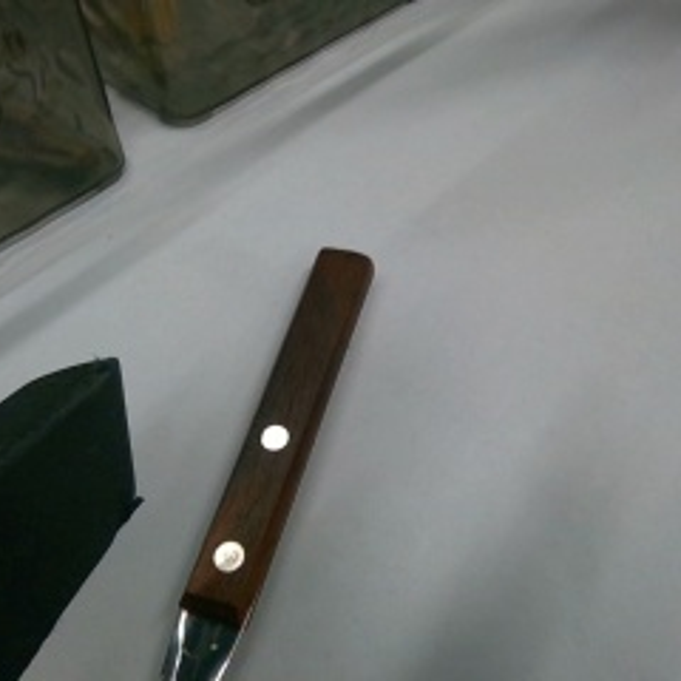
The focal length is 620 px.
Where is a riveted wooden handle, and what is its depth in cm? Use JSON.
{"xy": [234, 560], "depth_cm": 12.0}
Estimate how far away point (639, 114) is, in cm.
23.7
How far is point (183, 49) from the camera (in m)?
0.19
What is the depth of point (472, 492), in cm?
14.0
